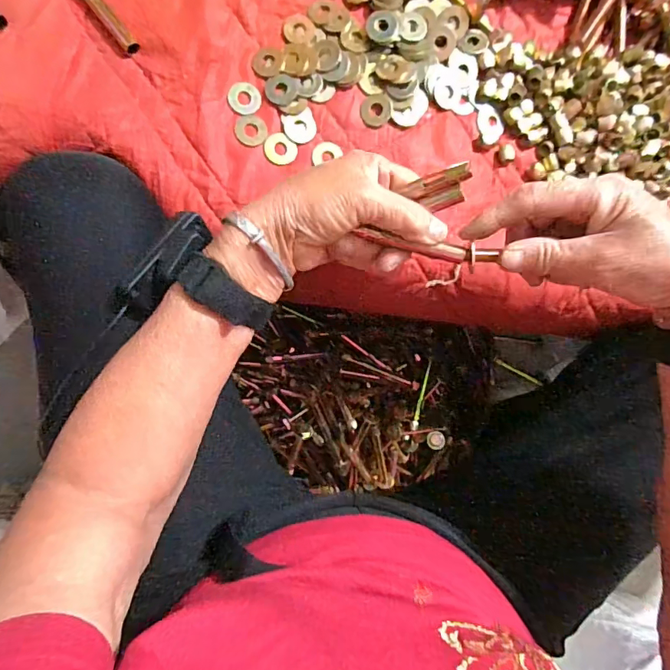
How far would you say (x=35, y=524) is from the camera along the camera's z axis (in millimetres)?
236

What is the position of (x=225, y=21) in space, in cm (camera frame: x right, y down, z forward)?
(-8.5, -24.2, 35.2)

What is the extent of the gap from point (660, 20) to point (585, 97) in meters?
0.10

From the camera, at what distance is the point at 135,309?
0.946ft

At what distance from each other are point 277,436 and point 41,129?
44.8 centimetres

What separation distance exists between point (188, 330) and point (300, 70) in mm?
229

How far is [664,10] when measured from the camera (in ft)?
1.23

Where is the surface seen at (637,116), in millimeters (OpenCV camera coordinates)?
(243, -175, 365)

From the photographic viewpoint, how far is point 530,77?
374 mm

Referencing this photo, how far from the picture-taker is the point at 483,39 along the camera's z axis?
1.222ft

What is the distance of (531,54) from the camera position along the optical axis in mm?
381

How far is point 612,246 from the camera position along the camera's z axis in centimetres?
25.2

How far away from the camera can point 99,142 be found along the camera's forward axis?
32.6cm

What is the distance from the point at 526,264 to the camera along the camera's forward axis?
278 millimetres

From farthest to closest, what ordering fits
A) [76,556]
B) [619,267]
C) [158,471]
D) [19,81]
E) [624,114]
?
[624,114] → [19,81] → [158,471] → [619,267] → [76,556]

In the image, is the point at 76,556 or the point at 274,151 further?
the point at 274,151

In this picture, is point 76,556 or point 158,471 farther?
point 158,471

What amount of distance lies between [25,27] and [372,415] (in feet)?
1.68

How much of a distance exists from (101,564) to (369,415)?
408 millimetres

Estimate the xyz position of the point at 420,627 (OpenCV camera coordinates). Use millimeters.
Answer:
(49, 168, 261)

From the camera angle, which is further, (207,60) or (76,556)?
(207,60)

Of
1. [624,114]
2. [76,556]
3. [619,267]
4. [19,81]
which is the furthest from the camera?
[624,114]

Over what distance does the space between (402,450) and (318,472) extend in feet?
0.42
